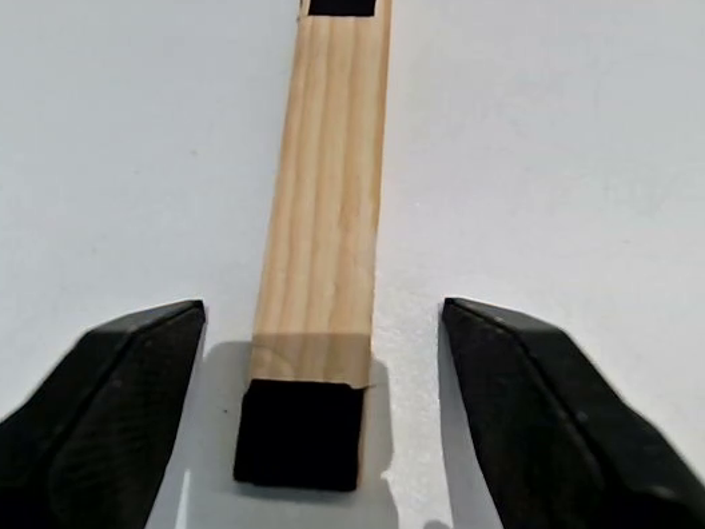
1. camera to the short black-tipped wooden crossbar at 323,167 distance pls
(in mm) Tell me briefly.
The short black-tipped wooden crossbar at 323,167 has a depth from the camera of 101 millimeters.
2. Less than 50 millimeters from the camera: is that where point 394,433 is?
no
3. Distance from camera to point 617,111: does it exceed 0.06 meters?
yes
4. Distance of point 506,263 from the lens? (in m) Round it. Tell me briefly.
The camera sees point 506,263 at a depth of 0.11 meters.
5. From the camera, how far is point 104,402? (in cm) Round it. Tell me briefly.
Seen from the camera, point 104,402 lies at a depth of 6 centimeters.
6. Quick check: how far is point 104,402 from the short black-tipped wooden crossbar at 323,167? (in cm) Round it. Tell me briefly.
The straight-line distance between point 104,402 and the short black-tipped wooden crossbar at 323,167 is 7 centimeters.
